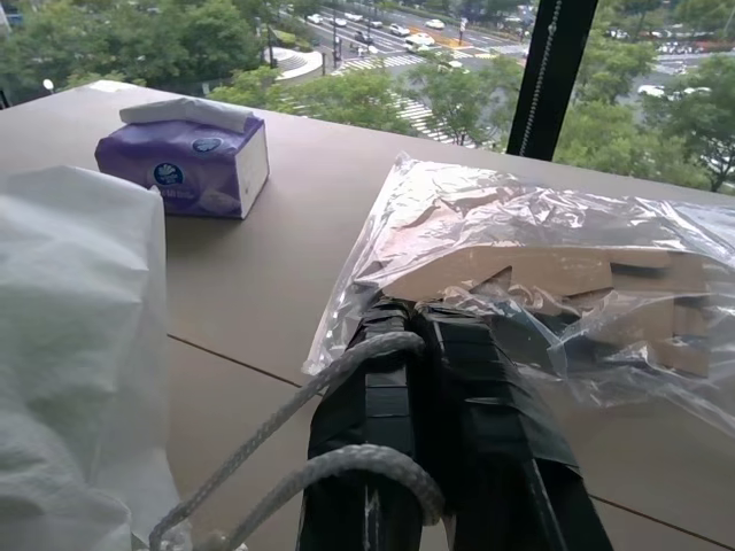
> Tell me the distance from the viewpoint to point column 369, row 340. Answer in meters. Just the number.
0.074
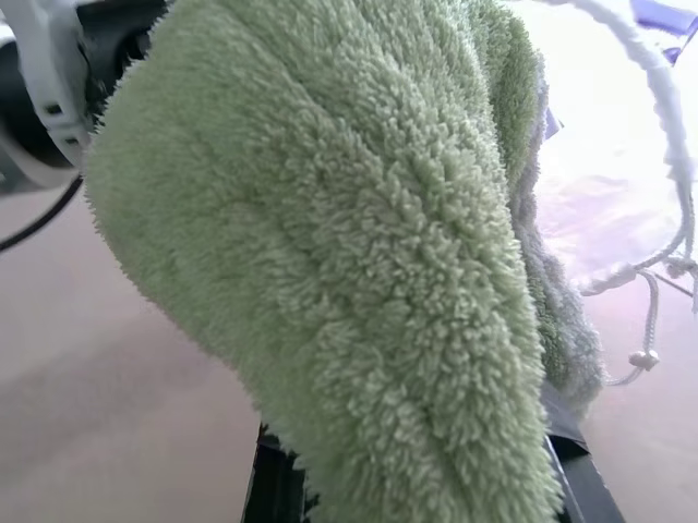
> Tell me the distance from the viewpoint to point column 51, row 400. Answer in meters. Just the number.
0.250
